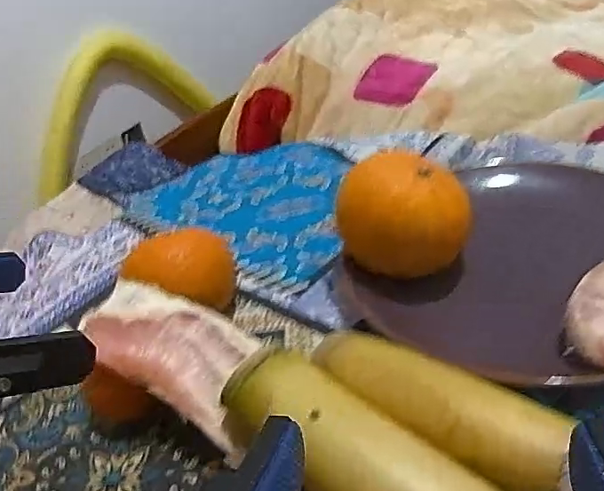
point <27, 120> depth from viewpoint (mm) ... 1149
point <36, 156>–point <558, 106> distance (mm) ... 1130
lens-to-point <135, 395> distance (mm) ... 222
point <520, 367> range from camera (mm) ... 202
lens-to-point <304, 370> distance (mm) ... 181
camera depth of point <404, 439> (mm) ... 159
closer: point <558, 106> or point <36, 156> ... point <558, 106>
